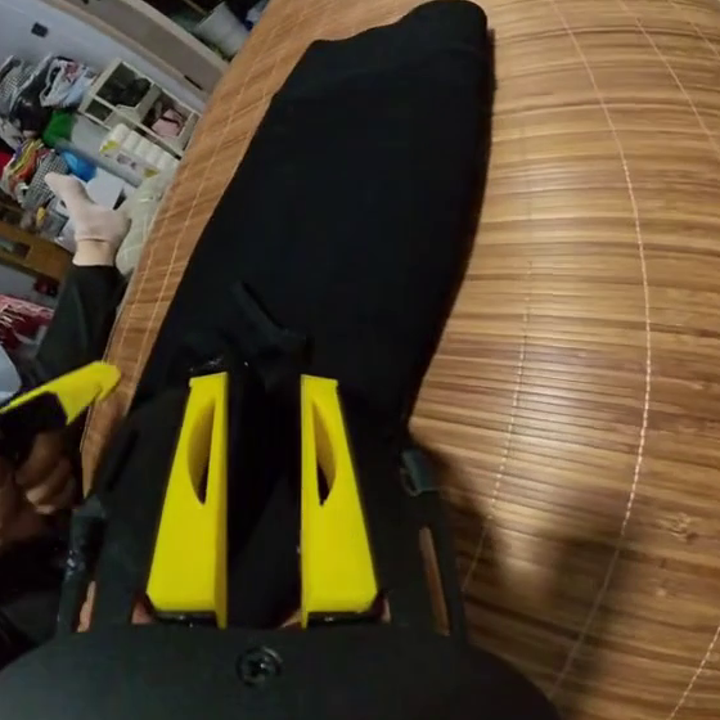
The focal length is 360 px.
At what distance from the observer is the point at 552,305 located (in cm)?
15.7

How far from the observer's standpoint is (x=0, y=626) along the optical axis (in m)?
0.168

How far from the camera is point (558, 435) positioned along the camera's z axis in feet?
0.458

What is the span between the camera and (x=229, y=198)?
27.8 centimetres

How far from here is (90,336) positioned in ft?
1.483

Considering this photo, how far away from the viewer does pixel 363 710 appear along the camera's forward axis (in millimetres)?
36

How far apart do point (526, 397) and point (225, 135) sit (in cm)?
45.8

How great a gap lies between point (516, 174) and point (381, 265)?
97mm

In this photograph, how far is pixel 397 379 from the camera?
0.173 m

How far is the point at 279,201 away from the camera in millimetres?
240

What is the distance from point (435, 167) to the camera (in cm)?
18.5

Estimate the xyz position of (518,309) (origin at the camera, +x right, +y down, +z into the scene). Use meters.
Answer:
(0.076, -0.024, 0.165)

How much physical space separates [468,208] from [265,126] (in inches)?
8.45

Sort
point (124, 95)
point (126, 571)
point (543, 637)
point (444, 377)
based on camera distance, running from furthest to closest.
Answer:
point (124, 95) → point (444, 377) → point (543, 637) → point (126, 571)

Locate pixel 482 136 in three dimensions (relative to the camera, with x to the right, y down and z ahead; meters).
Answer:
(0.080, -0.132, 0.192)

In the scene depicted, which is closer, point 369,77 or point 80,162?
point 369,77

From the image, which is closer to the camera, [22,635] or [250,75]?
[22,635]

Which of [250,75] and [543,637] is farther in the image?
[250,75]

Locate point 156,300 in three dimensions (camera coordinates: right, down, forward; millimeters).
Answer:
(-221, -71, 350)

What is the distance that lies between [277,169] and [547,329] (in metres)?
0.219

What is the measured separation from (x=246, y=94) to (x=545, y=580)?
0.584m

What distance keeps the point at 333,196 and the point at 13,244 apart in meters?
4.539

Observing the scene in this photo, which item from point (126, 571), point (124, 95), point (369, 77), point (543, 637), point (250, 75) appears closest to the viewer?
point (126, 571)
